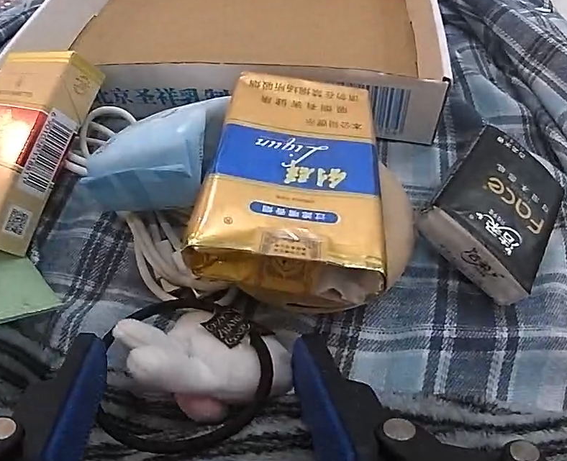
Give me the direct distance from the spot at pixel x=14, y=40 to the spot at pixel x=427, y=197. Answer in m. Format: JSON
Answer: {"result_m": 0.242}
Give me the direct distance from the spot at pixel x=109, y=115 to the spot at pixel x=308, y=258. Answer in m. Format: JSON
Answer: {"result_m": 0.131}
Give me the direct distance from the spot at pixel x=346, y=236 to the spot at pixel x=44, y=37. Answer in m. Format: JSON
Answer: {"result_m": 0.240}
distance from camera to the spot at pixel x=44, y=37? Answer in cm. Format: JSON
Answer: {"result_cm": 23.6}
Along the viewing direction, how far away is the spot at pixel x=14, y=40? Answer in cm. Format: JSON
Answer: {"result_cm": 21.0}
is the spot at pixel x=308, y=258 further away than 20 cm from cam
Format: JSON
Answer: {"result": false}
